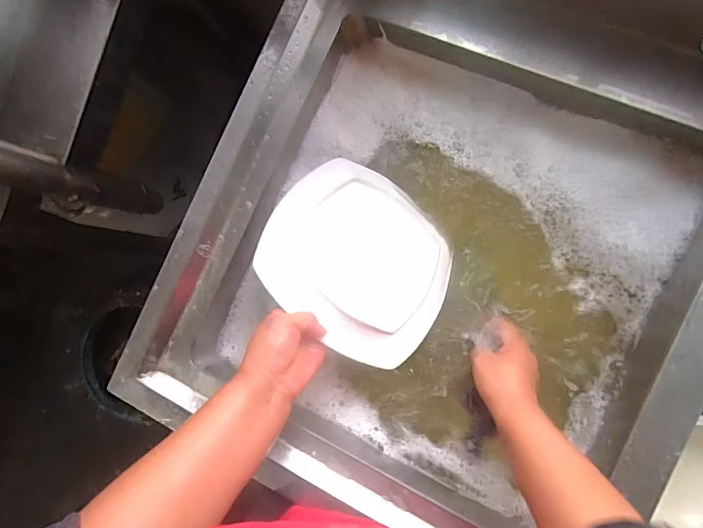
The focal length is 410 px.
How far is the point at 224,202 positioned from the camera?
0.534 m

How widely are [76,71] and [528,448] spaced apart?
65.2 cm

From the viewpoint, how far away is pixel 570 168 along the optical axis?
0.525m

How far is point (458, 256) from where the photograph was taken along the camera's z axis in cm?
57.1

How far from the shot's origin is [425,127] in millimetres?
577

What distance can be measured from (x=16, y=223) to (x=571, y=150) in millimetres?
1937

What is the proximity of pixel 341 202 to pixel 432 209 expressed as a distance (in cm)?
14.0

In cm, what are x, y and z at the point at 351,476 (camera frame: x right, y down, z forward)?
(0.0, 25.0, 48.7)

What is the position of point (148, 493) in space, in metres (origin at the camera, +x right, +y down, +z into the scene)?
(-0.160, 0.181, 0.328)

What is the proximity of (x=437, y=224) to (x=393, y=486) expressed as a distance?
334mm

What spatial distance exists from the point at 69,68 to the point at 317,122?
0.987ft

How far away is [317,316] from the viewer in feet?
1.516

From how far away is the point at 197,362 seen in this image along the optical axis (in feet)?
1.805

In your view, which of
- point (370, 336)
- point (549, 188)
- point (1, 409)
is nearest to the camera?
point (370, 336)

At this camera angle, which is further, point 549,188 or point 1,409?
point 1,409

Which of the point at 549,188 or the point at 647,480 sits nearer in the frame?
the point at 647,480

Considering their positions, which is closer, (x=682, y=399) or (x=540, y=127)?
(x=682, y=399)

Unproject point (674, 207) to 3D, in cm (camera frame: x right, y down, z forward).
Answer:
(40.1, -7.0, 51.1)

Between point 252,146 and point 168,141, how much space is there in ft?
1.954

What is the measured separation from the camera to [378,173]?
56.9 centimetres

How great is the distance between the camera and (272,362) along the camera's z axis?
0.411 meters

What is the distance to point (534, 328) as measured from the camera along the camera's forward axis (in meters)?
0.543

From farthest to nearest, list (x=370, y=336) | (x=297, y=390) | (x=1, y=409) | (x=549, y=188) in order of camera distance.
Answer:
(x=1, y=409)
(x=549, y=188)
(x=370, y=336)
(x=297, y=390)
